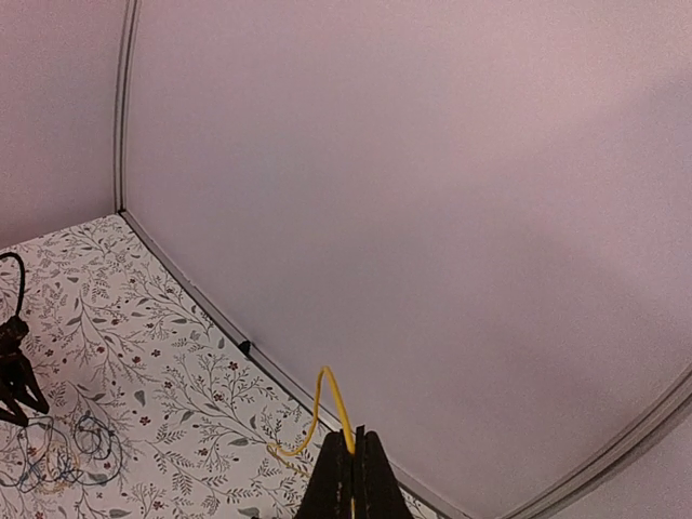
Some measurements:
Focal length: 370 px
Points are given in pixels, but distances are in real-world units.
[INFO] the point at [269, 229] to the point at [310, 178] straight line: 12.6cm
[INFO] camera range to the point at [310, 178]: 48.7cm
[INFO] depth at the point at [89, 203]: 85.9cm
[INFO] the point at [502, 466] ↔ the point at [28, 264] distance: 102.2cm
